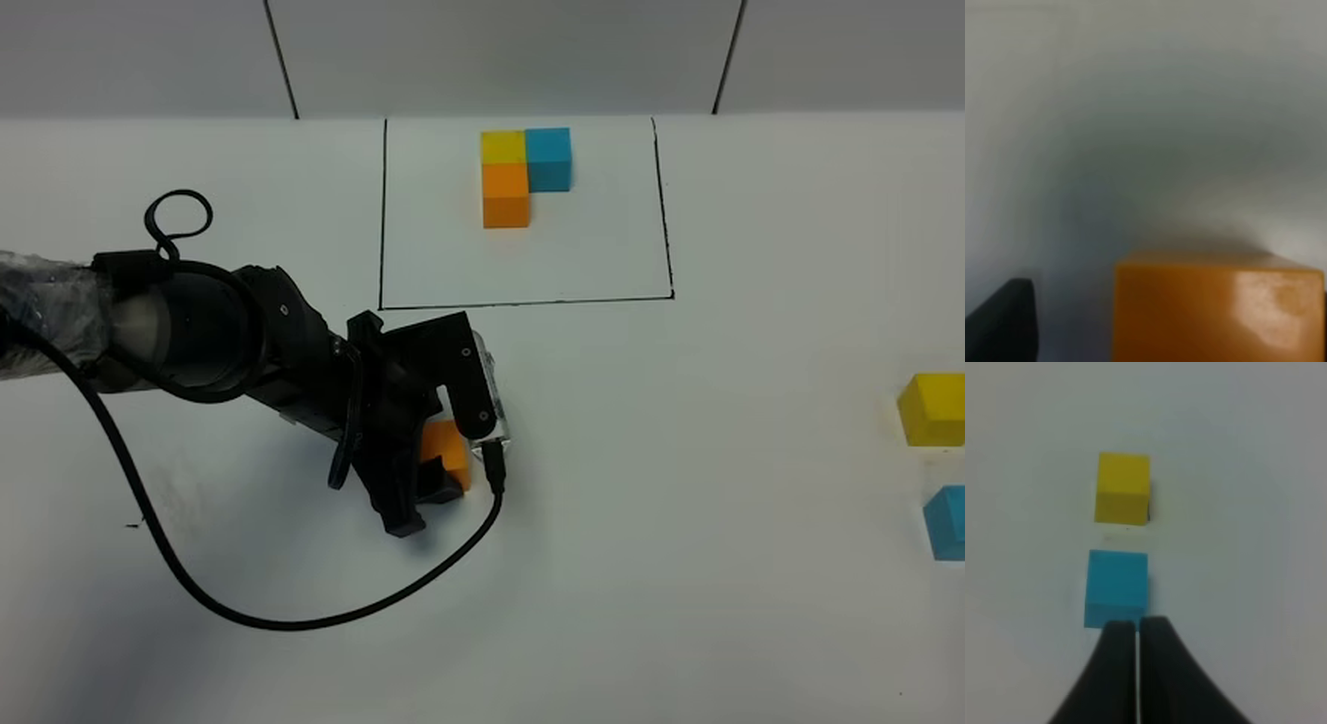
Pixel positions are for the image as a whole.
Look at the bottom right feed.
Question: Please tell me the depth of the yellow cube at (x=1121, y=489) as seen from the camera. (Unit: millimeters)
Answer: 403 millimeters.

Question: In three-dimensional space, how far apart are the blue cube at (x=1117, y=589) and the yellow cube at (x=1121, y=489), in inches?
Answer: 3.2 inches.

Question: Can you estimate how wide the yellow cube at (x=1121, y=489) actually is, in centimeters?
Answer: 4.0 centimeters.

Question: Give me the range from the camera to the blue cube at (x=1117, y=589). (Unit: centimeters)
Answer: 35.5 centimeters.

